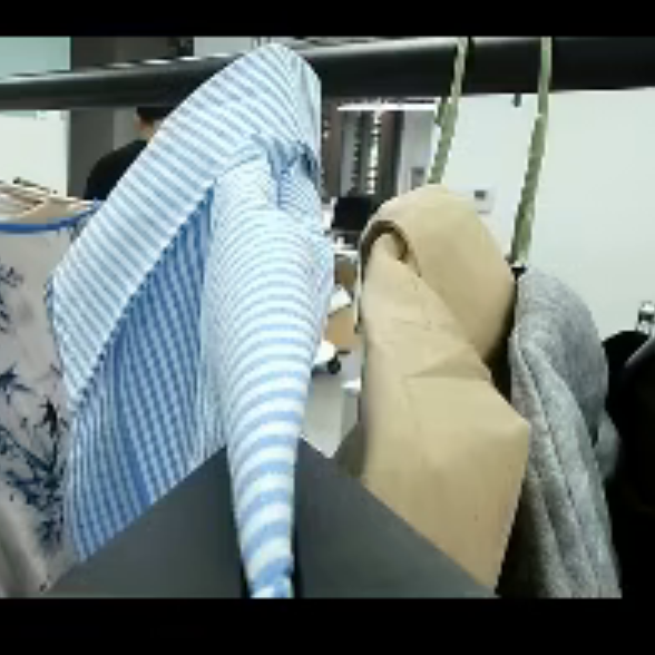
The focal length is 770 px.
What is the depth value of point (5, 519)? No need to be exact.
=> 59 centimeters
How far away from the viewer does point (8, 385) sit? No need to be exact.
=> 62 centimeters
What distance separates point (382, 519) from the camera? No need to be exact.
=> 11 centimeters
